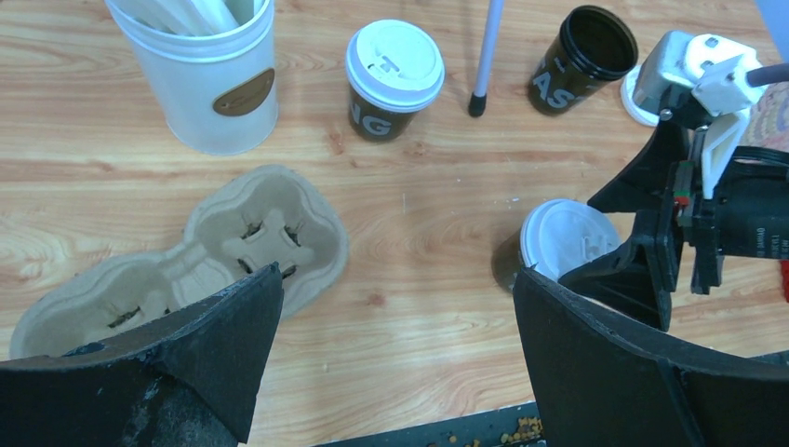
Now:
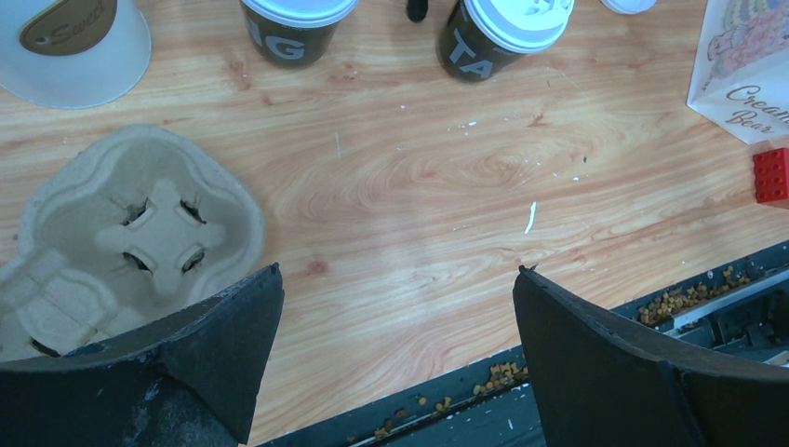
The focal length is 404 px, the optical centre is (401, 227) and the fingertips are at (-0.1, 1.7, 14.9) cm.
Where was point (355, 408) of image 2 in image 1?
[393, 430]
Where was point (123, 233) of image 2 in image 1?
[240, 244]
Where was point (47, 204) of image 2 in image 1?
[207, 210]
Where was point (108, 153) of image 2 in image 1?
[251, 181]
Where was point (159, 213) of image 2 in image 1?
[268, 233]
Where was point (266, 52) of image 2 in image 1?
[360, 128]
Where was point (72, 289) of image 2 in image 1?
[210, 272]
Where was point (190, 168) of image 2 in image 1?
[302, 199]
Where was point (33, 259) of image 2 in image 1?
[189, 248]
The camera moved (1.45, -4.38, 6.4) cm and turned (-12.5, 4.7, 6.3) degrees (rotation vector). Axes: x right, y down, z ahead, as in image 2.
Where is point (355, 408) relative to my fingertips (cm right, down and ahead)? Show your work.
In image 1: (393, 430)
Lens distortion: small
Without the rotation = (393, 430) rotated by (12.5, -4.7, -6.3) degrees = (378, 331)
Shift in y = 331 - 408 = -77 px
Pixels from centre = 331 - 227 = 104 px
Depth = (focal length · move down - pixels from centre · move ahead) / shift = (404 · (-4.38) - 104 · 6.4) / (-77) = (-1769.52 - 665.6) / (-77) = -2435.12 / (-77) = 31.6 cm
Right of the camera = (x - centre x) · depth / focal length = (355 - 401) · 31.6 / 404 = -3.6 cm
Down from the camera = (y - centre y) · depth / focal length = (408 - 227) · 31.6 / 404 = 14.2 cm
Offset = (right, down, depth) - fingertips = (-3.6, 14.2, 31.6) - (-0.1, 1.7, 14.9) = (-3.5, 12.5, 16.7) cm
Is that point where the fingertips would close? no
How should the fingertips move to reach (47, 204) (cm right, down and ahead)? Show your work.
In image 1: (207, 210)
Lens distortion: small
Without the rotation = (207, 210) rotated by (12.5, -4.7, -6.3) degrees = (152, 142)
Shift in x = 152 - 47 = 105 px
Pixels from centre = 152 - 401 = -249 px
Depth = (focal length · move right - pixels from centre · move ahead) / shift = (404 · 1.45 - (-249) · 6.4) / 105 = (585.8 - (-1593.6)) / 105 = 2179.4 / 105 = 20.8 cm
Right of the camera ≈ -18.5 cm
Down from the camera ≈ -1.2 cm
Offset = (right, down, depth) - fingertips = (-18.5, -1.2, 20.8) - (-0.1, 1.7, 14.9) = (-18.4, -2.9, 5.9) cm
Is that point where the fingertips would close? no
